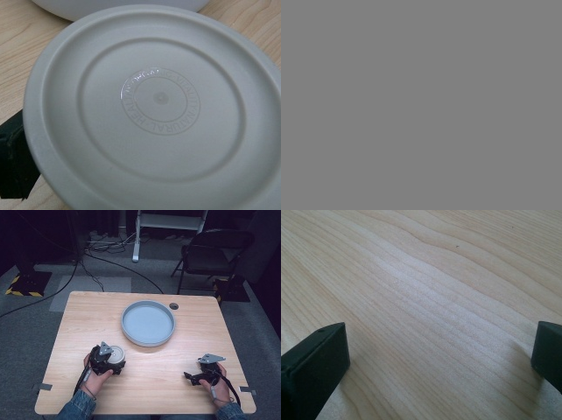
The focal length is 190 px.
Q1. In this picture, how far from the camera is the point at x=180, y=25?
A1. 8.8 cm

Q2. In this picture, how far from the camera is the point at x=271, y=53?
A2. 20.4 cm

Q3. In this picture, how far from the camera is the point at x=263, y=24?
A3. 22.9 cm

